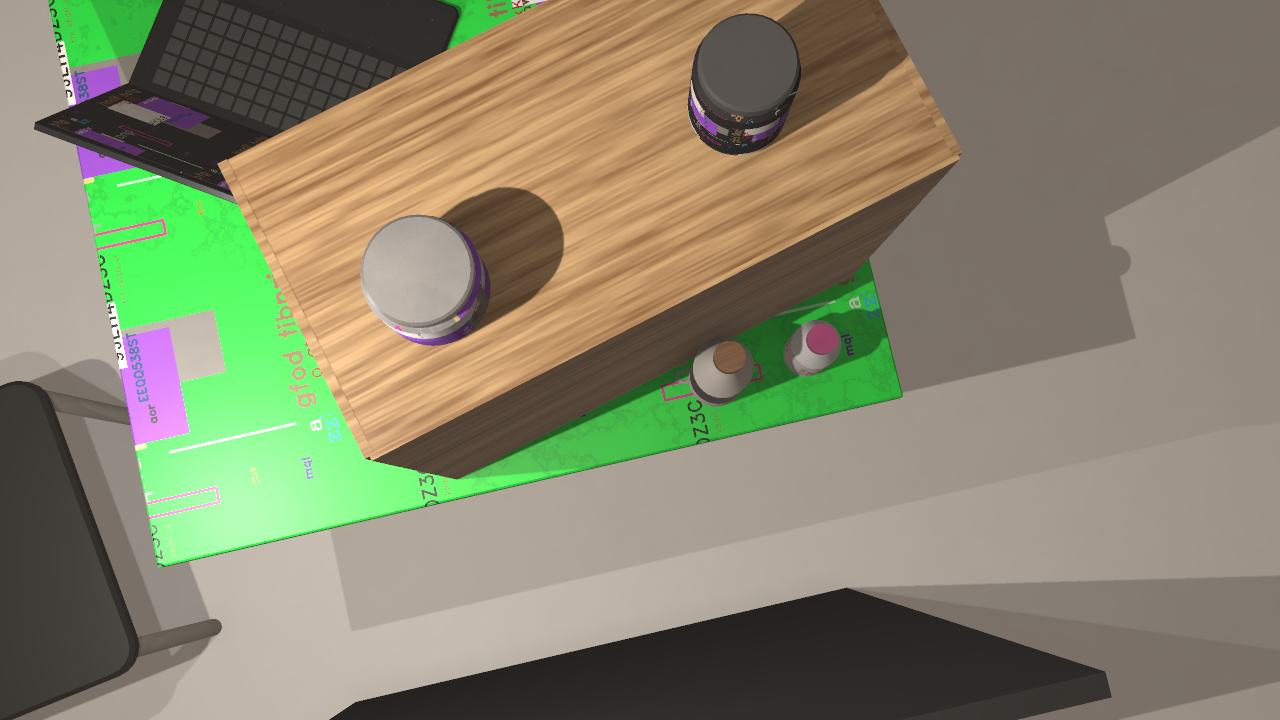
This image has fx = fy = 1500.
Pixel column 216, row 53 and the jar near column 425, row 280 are 2.6 ft apart.
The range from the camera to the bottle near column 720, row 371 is 4.7 ft.
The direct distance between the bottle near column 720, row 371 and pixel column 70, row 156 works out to 5.4 ft.
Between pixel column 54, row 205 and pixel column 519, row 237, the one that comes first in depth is pixel column 519, row 237.
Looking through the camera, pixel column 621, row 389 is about 5.1 ft away.
